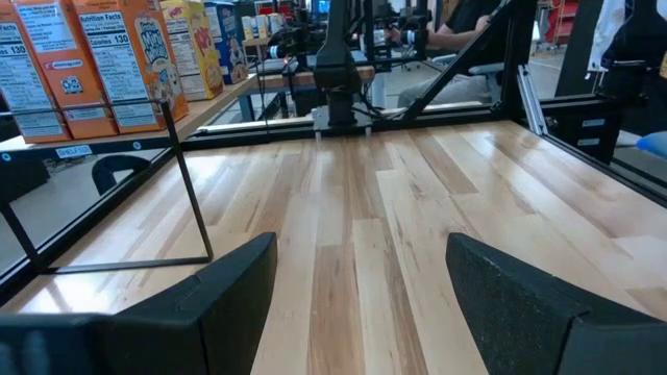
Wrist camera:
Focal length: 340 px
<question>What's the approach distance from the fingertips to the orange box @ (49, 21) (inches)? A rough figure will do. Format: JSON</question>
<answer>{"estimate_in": 8}</answer>
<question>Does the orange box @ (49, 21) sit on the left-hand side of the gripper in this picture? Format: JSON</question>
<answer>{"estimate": true}</answer>
